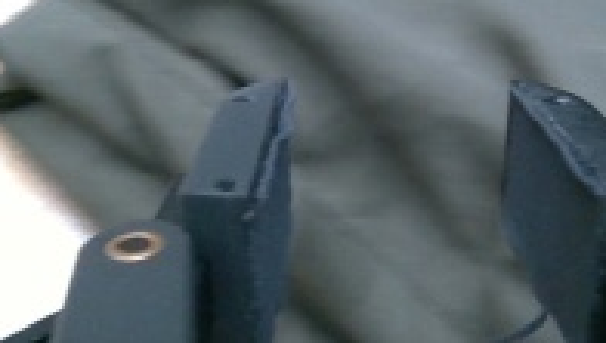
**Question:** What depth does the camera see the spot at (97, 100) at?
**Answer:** The depth is 6.0 in.

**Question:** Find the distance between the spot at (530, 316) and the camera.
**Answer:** Roughly 5.3 in.

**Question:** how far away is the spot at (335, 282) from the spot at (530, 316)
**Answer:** Looks like 1.5 in.

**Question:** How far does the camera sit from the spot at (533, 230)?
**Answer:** The depth is 3.3 in.

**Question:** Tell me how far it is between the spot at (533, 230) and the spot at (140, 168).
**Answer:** Straight line: 3.5 in.

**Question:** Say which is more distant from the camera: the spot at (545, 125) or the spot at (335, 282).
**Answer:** The spot at (335, 282) sits farther back.

